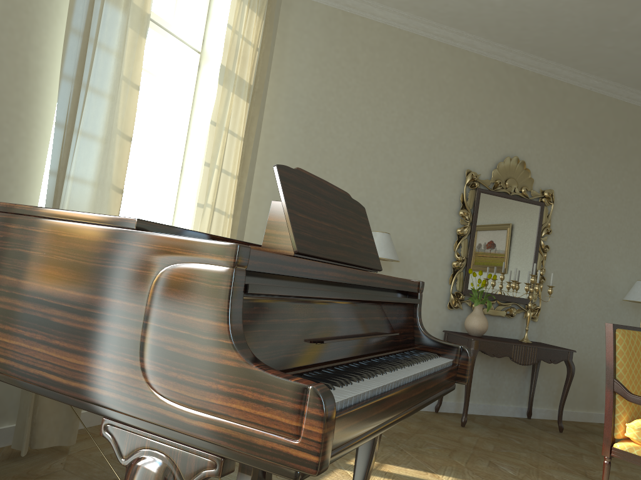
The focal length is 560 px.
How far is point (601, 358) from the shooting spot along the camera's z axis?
234 inches

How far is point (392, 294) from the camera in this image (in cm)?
226

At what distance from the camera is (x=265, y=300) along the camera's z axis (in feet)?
4.24

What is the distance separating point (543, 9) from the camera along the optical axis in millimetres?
4660

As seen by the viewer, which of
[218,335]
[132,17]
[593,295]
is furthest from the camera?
[593,295]

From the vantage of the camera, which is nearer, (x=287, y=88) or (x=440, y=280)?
(x=287, y=88)

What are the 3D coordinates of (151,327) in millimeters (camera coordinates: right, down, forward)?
(-368, 191, 1205)

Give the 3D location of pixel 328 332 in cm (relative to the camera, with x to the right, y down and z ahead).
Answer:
(2, 27, 161)

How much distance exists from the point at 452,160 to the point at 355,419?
440 cm

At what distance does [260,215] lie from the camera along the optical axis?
4710 mm

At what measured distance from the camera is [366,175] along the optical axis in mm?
5043

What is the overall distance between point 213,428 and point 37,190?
2273 mm

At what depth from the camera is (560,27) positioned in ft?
16.1

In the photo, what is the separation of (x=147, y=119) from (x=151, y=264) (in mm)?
3009

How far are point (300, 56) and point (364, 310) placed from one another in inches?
138

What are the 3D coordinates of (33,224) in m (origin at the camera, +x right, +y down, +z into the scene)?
(-0.73, -0.04, 1.40)

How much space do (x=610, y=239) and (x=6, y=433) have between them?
578 centimetres

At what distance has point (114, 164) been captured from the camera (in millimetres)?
3038

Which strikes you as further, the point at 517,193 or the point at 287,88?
the point at 517,193

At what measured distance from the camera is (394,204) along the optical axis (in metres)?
5.14

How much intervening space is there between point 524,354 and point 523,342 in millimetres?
272

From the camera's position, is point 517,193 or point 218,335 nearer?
point 218,335

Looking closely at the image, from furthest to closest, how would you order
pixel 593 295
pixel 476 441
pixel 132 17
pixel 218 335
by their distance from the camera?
1. pixel 593 295
2. pixel 476 441
3. pixel 132 17
4. pixel 218 335
